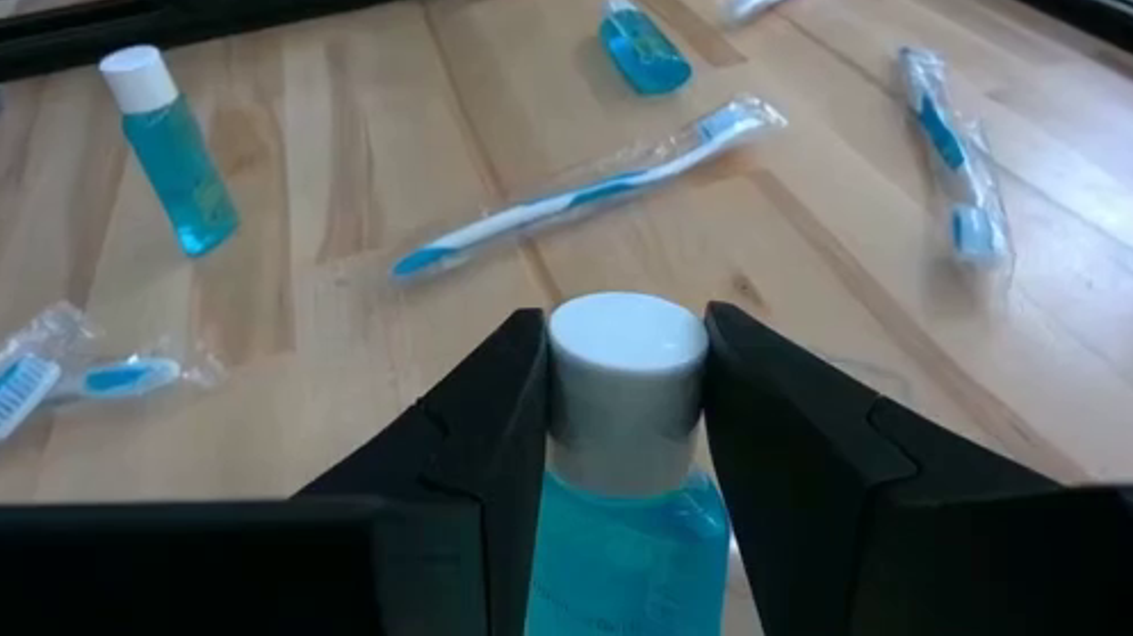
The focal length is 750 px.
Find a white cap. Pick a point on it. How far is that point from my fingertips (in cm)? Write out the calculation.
Where the fingertips would meet: at (638, 346), depth ~ 10.9 cm
White cap: at (628, 340), depth ~ 10.2 cm
Forward = object depth - fingertip depth = 10.2 - 10.9 = -0.7 cm
Right of the fingertips ~ -0.2 cm
Down from the fingertips ~ -0.2 cm
Total distance = sqrt(forward**2 + right**2 + down**2) = sqrt((-0.7)**2 + (-0.2)**2 + (-0.2)**2) = 0.8 cm
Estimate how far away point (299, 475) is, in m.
0.242
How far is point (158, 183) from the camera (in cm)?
31.6
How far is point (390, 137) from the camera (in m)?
0.400
